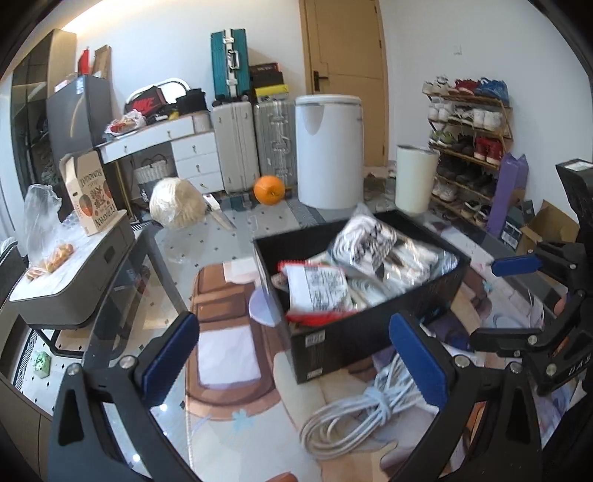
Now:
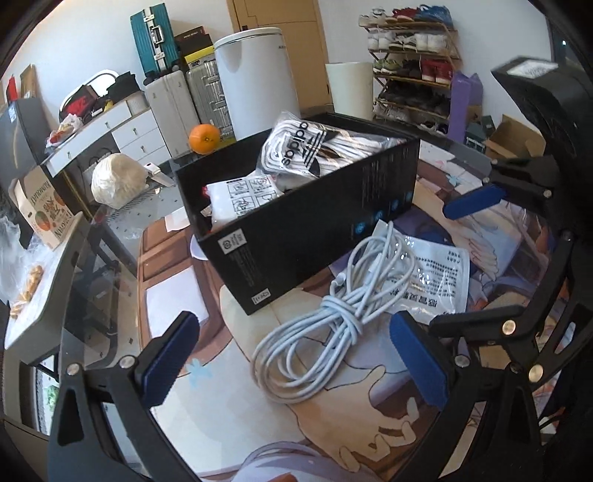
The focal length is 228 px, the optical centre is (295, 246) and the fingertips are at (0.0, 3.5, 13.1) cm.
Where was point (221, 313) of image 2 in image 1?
[273, 376]
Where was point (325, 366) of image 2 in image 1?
[355, 438]
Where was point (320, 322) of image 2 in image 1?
[362, 406]
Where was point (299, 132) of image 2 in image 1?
[373, 233]
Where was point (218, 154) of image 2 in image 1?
[299, 233]
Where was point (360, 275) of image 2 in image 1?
[397, 374]
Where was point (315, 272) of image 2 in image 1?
[360, 359]
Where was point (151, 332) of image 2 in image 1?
[199, 375]
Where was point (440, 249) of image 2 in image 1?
[462, 355]
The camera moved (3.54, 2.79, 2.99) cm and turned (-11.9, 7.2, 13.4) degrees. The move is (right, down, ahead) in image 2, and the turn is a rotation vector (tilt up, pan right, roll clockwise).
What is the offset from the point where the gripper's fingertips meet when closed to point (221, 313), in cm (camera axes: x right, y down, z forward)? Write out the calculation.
Match in image 1: (273, 376)
Lens distortion: too large to triangulate
Depth: about 15.6 cm
Right of the camera: about -5.4 cm
Down from the camera: about 4.9 cm
From the fingertips = (right, down, depth) - fingertips = (-5.4, 4.9, 15.6) - (0.0, 3.5, 13.1) = (-5.4, 1.4, 2.5) cm
If I closed now, would that point be between the fingertips? no
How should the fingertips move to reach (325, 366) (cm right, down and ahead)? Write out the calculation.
Match in image 1: (355, 438)
Lens distortion: too large to triangulate
Depth: about 11.1 cm
Right of the camera: about 1.7 cm
Down from the camera: about 6.6 cm
From the fingertips = (right, down, depth) - fingertips = (1.7, 6.6, 11.1) - (0.0, 3.5, 13.1) = (1.7, 3.1, -2.0) cm
If I closed now, would that point be between the fingertips? no
